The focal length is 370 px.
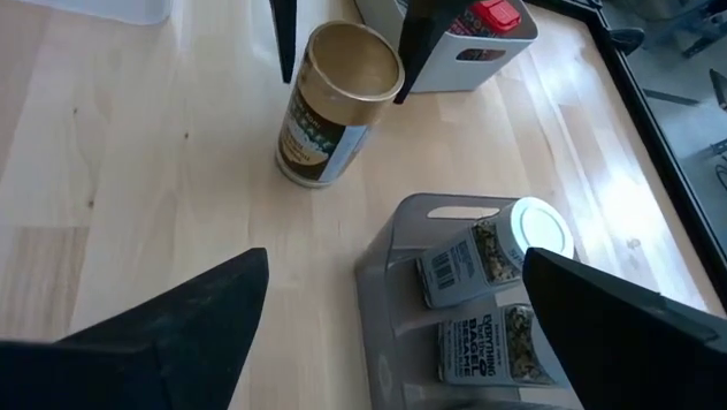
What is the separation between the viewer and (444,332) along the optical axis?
0.267 meters

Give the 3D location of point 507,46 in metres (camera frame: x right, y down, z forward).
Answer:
(0.135, -0.149, 0.351)

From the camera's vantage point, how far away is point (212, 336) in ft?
0.250

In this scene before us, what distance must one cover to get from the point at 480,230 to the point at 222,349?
7.11 inches

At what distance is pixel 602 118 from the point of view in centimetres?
49.9

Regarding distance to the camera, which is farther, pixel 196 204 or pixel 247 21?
pixel 247 21

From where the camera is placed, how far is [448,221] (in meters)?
0.265

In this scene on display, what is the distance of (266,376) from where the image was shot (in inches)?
8.98

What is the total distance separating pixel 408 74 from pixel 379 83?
0.83 inches

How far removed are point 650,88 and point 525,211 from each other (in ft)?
9.554

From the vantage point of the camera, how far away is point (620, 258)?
39.8 centimetres

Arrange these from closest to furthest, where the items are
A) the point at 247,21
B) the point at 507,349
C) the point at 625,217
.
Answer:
1. the point at 507,349
2. the point at 247,21
3. the point at 625,217

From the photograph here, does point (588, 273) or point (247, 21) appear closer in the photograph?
point (588, 273)

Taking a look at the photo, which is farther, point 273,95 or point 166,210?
point 273,95

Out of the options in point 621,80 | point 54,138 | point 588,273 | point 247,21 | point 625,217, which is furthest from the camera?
point 621,80

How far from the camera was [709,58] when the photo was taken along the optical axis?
295.7 centimetres

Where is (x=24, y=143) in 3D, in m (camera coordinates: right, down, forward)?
(-0.211, -0.038, 0.230)

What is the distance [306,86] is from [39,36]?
8.27 inches

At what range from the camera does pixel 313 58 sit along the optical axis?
0.198m

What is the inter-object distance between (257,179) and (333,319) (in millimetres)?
115

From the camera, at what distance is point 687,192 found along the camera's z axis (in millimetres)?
474

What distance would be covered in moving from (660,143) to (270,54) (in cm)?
51.3

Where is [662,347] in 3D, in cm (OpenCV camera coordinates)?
(5.3, 2.5, 6.7)
